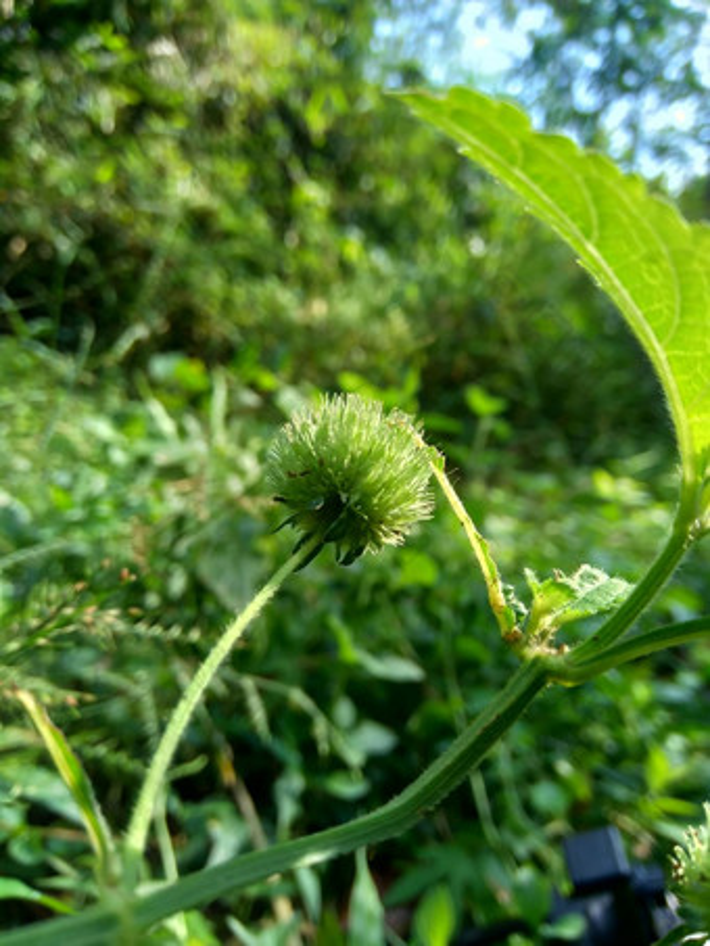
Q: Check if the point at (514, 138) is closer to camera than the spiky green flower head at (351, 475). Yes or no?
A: Yes.
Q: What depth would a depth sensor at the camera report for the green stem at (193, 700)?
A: 9.6 centimetres or so.
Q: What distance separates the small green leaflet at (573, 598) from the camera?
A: Depth: 10.3 centimetres.
